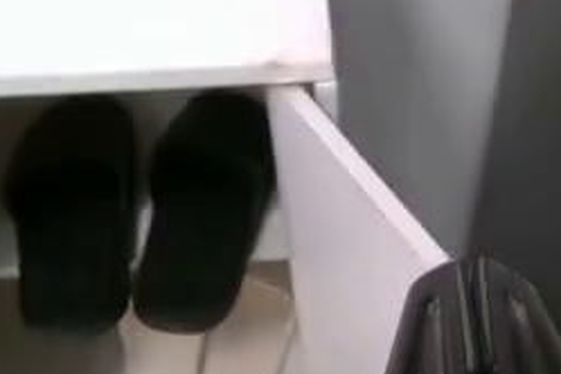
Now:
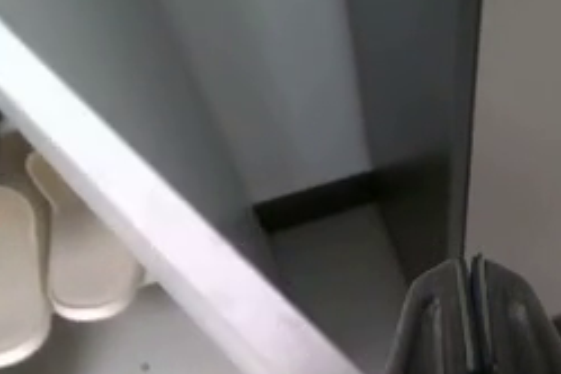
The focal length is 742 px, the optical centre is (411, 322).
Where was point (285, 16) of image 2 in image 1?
[425, 215]
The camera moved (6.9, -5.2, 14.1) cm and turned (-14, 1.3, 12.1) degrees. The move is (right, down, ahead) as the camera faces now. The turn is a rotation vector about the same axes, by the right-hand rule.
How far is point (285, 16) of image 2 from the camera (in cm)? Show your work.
In image 1: (425, 215)
Lens distortion: small
Corrected for the turn = (425, 215) rotated by (14, -1.3, -12.1) degrees = (364, 22)
Parallax in x = 364 − 285 = 79 px
Pixels from centre = 364 − 411 = -47 px
Depth = (focal length × move right − pixels from centre × move ahead) / parallax = (742 × 6.9 − (-47) × 14.1) / 79 = (5119.8 − (-662.7)) / 79 = 5782.5 / 79 = 73.2 cm
